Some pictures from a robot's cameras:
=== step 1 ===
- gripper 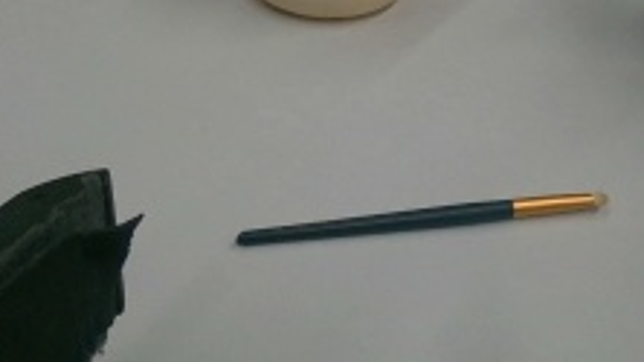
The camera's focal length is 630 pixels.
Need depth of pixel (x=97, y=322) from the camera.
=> 8 cm.
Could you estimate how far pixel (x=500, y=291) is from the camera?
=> 23 cm.
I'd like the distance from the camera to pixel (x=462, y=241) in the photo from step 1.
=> 25 cm.
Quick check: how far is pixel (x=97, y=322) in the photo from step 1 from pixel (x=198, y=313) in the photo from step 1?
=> 14 cm.
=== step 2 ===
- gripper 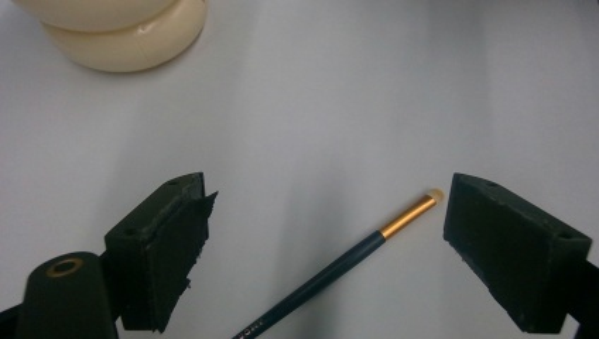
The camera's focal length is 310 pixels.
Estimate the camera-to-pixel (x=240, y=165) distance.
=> 18 cm.
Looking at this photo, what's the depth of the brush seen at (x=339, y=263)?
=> 16 cm.
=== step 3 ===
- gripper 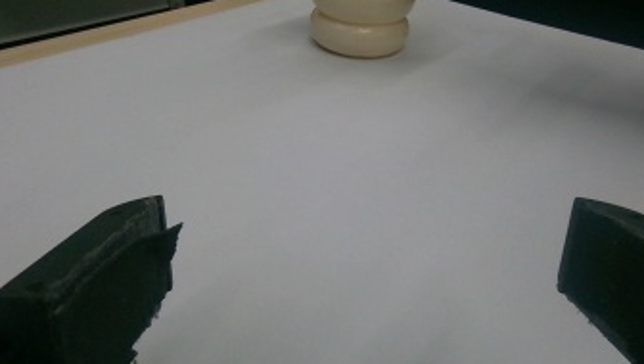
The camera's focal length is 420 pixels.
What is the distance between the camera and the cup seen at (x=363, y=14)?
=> 38 cm.
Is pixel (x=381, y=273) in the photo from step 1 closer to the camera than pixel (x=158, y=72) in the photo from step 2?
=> No.
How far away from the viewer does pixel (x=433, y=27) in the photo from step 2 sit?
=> 22 cm.
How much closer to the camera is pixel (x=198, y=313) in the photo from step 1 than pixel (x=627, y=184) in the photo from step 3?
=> 6 cm.
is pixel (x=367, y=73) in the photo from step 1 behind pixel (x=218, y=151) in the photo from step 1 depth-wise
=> Yes.
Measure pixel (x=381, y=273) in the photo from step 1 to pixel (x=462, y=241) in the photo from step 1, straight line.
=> 4 cm.
